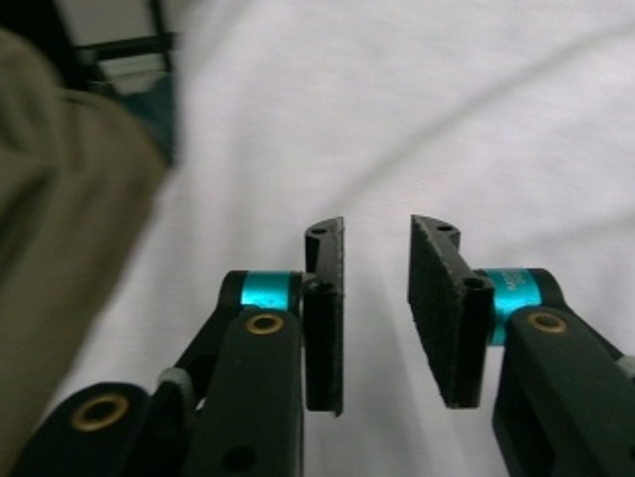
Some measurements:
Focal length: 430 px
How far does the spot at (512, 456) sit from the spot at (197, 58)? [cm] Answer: 23.2 centimeters
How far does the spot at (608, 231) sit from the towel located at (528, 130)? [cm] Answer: 5.5 centimeters
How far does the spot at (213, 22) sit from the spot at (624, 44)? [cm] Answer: 21.5 centimeters
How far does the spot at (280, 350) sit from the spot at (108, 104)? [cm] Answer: 33.0 centimeters
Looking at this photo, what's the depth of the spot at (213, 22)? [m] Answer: 0.250 meters
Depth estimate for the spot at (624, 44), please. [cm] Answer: 19.9 centimeters
